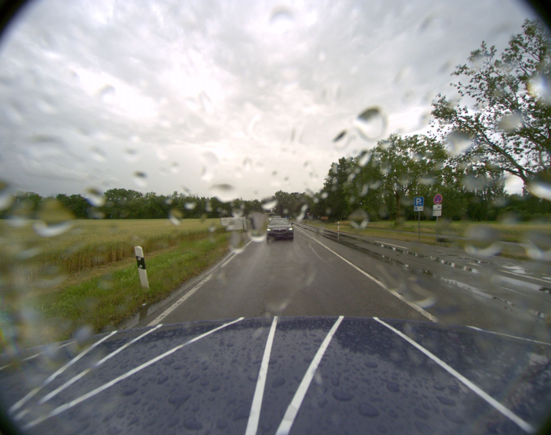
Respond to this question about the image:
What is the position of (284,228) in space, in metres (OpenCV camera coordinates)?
(0.56, 0.60, 13.07)

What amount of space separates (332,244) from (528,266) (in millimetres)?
7296

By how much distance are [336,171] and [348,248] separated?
114 feet

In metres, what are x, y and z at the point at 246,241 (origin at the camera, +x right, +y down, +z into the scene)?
(-2.18, 1.58, 14.25)

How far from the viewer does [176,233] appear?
45.3 ft

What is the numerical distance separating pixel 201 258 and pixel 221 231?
16.0 metres

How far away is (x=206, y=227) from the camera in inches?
833

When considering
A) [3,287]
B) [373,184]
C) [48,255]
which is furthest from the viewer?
[373,184]

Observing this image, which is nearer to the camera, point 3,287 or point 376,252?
point 3,287

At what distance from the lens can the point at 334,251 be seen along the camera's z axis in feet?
29.3

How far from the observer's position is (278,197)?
3125 inches

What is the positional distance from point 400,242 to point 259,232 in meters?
14.3

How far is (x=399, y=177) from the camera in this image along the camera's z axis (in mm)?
24597

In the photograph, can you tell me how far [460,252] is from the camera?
9424mm

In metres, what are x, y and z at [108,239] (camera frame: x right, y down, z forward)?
(-8.87, 1.05, 10.22)

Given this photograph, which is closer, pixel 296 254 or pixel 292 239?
pixel 296 254

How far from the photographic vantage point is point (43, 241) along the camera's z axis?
30.8 ft

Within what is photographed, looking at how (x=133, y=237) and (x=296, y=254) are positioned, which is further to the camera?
(x=133, y=237)

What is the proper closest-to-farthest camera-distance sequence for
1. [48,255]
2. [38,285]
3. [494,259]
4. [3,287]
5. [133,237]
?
[3,287]
[38,285]
[48,255]
[494,259]
[133,237]

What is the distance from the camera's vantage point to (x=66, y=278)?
6.41 metres

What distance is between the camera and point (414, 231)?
855 inches

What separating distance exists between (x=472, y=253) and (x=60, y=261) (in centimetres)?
1665

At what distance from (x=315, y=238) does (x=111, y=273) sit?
11379 millimetres
